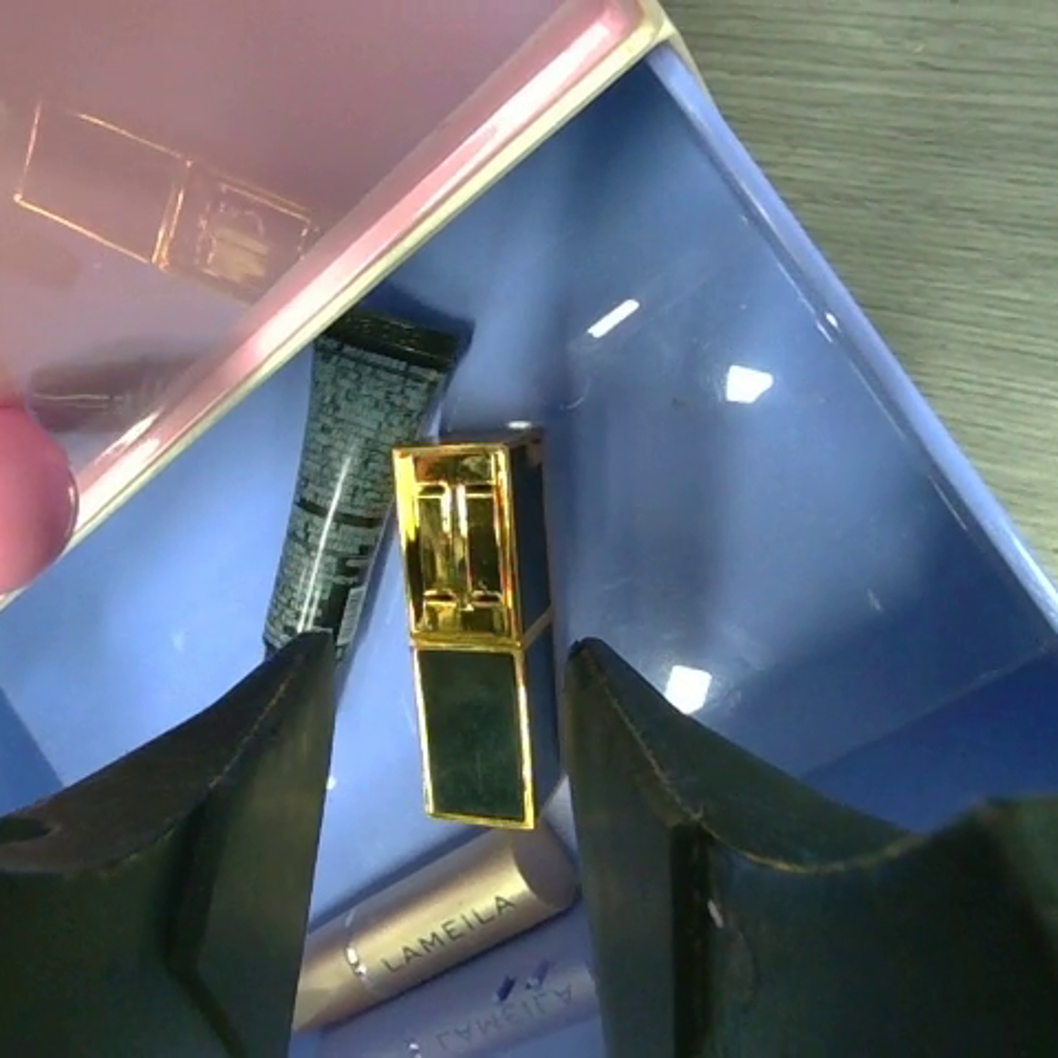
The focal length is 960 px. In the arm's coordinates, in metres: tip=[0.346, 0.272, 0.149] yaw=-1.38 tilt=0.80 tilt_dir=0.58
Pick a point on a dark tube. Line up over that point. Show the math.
Dark tube: pixel (380, 358)
Going straight down, the gripper lands at: (501, 617)
Gap right in the picture ≈ -0.026 m
Gap up in the picture ≈ 0.048 m
Picture right, in the arm's axes = (cos(yaw), sin(yaw)) = (cos(-1.38), sin(-1.38)) = (0.190, -0.982)
Picture up, in the arm's axes = (-sin(yaw), cos(yaw)) = (0.982, 0.190)
Move = gap right × picture right + gap up × picture up = -0.026 × (0.190, -0.982) + 0.048 × (0.982, 0.190) = (0.042, 0.035) m
Target = tip + move = (0.346, 0.272) + (0.042, 0.035) = (0.388, 0.307) m
Length of the move = √(0.042² + 0.035²) = 0.055 m
Already lined up (within 0.02 m)? 0.055 ≥ 0.02, so no
